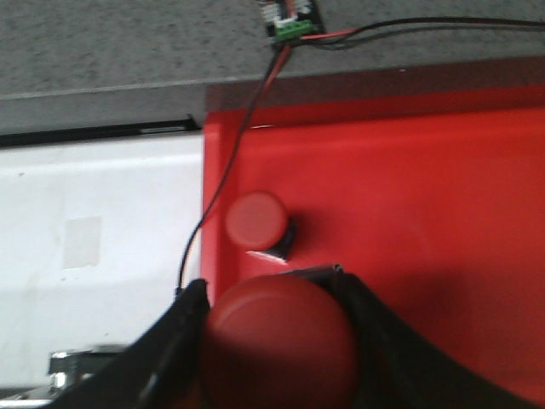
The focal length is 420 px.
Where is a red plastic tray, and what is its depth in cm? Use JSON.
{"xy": [417, 196], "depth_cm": 32.4}
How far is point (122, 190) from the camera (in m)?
0.359
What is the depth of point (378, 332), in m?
0.082
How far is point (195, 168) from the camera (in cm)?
35.7
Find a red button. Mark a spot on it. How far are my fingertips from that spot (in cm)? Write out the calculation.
Where the fingertips would meet: at (280, 309), depth ≈ 11.7 cm
Red button: at (256, 219), depth ≈ 25.7 cm
Forward = object depth - fingertip depth = 25.7 - 11.7 = 14.0 cm
Right of the fingertips ≈ -1.1 cm
Down from the fingertips ≈ -1.7 cm
Total distance = √(forward² + right² + down²) = √(14.0² + (-1.1)² + (-1.7)²) = 14.1 cm
